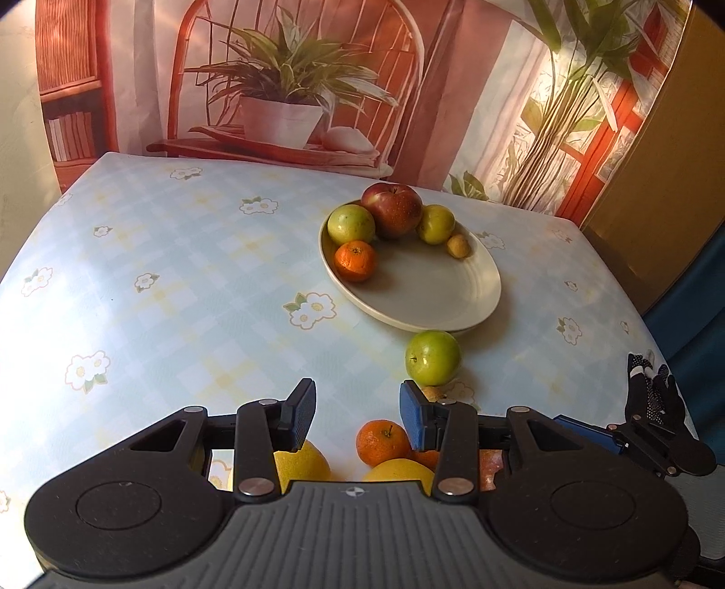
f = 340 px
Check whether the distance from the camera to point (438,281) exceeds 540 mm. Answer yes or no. No
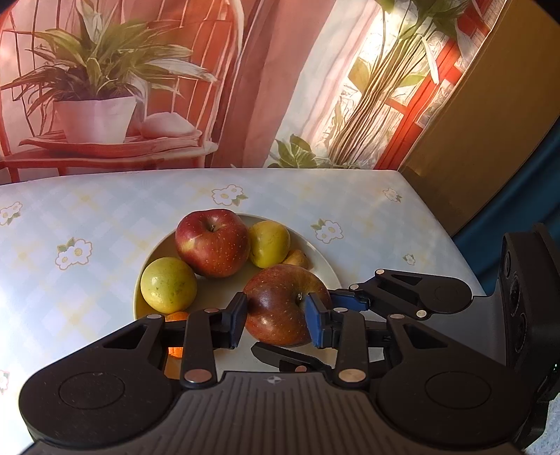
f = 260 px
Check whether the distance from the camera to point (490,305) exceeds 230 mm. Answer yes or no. No
